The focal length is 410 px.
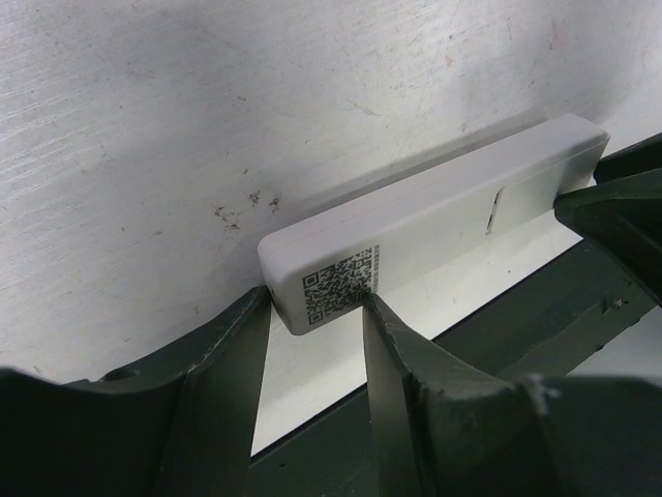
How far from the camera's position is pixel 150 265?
12.7 centimetres

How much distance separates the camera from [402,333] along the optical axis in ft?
0.332

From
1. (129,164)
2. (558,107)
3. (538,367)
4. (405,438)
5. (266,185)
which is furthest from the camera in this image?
(538,367)

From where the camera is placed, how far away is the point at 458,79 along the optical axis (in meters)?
0.148

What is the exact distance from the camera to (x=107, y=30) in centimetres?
9.5

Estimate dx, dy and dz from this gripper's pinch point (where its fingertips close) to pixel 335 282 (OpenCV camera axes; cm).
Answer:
(0.7, -0.8, -1.6)

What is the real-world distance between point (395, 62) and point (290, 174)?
51 millimetres

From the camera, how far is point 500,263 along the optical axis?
214 millimetres

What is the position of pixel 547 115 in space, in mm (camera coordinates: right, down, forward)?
(97, -61, 179)

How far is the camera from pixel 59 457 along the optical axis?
0.137 ft

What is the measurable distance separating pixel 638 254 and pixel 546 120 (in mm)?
69

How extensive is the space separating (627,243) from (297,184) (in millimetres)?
125

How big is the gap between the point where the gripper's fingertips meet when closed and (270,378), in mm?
48

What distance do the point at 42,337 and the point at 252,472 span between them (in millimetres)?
123

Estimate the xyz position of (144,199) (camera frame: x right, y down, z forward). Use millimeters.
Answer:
(-53, -16, 117)

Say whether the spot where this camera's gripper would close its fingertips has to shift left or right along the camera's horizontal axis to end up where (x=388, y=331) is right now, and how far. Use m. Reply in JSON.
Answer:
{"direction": "right", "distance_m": 0.020}

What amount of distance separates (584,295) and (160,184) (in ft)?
0.911

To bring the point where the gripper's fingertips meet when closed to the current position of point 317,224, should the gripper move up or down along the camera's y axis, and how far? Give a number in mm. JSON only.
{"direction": "up", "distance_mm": 27}

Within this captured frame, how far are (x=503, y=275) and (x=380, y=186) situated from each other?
0.107 metres

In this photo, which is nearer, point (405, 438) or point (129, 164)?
point (405, 438)

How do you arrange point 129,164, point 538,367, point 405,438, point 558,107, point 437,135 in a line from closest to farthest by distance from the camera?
point 405,438
point 129,164
point 437,135
point 558,107
point 538,367

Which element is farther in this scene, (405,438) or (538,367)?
(538,367)

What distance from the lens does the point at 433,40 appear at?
0.137 meters

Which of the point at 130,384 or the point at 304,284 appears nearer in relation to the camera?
the point at 130,384

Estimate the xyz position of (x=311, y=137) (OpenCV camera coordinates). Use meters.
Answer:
(-0.006, -0.038, 0.132)

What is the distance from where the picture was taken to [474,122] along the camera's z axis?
0.161 metres

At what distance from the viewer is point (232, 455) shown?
96mm
